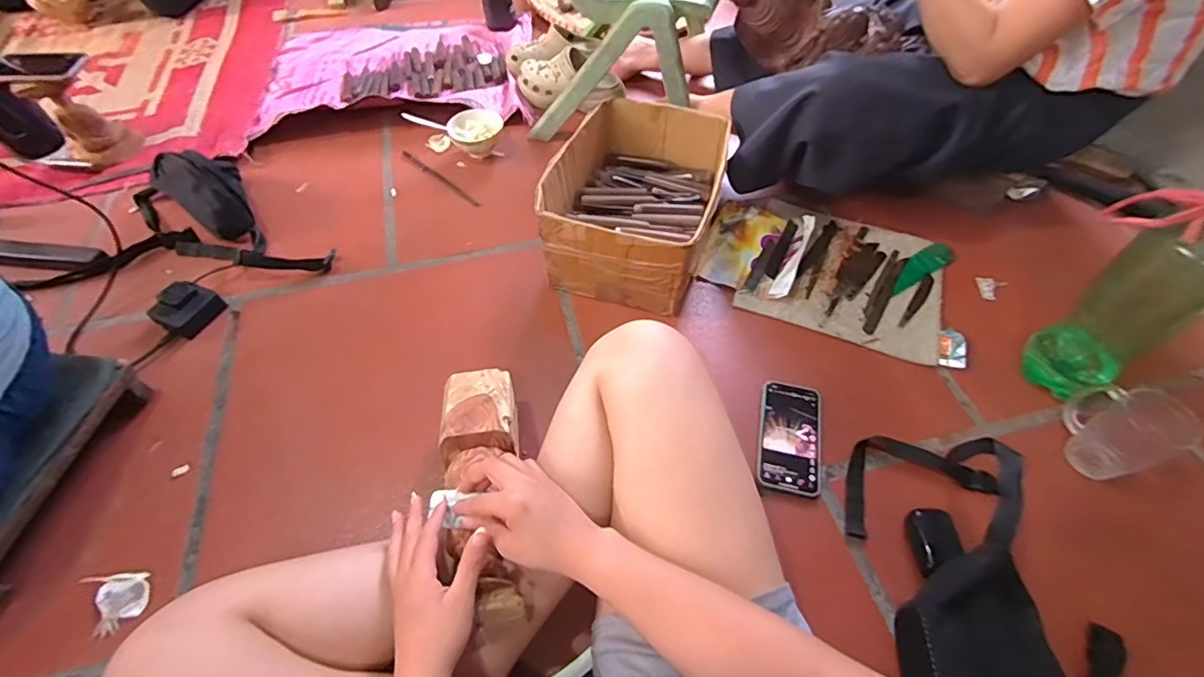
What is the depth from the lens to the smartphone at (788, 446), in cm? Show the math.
Edges: (793, 384), (787, 493)
Real size across the line of sight ≈ 14.6 cm
Size in pixels = √((793 - 787)² + (493 - 384)²) = 109 px
Focal length ≈ 530 px
Distance = focal length · real size / size in pixels = 530 · 14.6 / 109 = 71.0 cm
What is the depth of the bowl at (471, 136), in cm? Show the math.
Edges: (446, 125), (503, 125)
Real size across the line of sight ≈ 11.2 cm
Size in pixels = 503 - 446 = 57 px
Distance = focal length · real size / size in pixels = 530 · 11.2 / 57 = 104.1 cm
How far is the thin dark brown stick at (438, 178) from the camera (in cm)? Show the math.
Edges: (401, 151), (480, 205)
Real size across the line of sight ≈ 18.3 cm
Size in pixels = √((480 - 401)² + (205 - 151)²) = 96 px
Distance = focal length · real size / size in pixels = 530 · 18.3 / 96 = 101.0 cm
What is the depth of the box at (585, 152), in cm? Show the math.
Edges: (651, 101), (601, 301)
Real size across the line of sight ≈ 33.3 cm
Size in pixels = √((651 - 601)² + (301 - 101)²) = 206 px
Distance = focal length · real size / size in pixels = 530 · 33.3 / 206 = 85.7 cm
